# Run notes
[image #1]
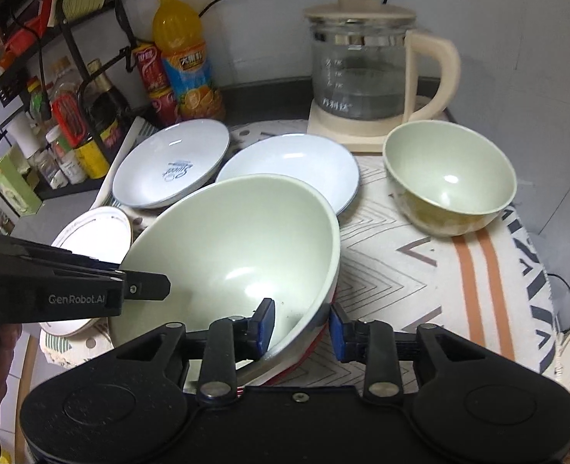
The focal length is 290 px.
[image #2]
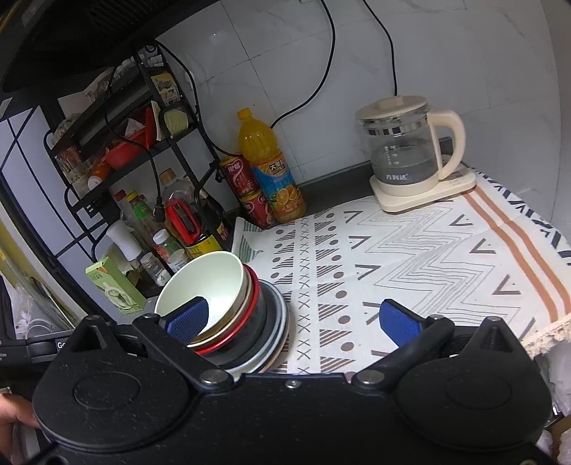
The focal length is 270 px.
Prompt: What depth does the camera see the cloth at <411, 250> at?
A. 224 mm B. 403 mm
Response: B

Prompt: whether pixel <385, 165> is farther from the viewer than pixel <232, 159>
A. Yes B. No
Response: B

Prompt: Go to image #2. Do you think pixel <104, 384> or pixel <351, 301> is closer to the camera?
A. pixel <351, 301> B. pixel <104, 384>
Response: B

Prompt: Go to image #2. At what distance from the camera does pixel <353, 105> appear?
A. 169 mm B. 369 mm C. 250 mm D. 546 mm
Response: D

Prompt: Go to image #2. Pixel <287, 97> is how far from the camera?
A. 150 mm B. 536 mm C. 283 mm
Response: B

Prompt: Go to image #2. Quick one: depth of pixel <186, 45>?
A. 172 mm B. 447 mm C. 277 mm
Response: B

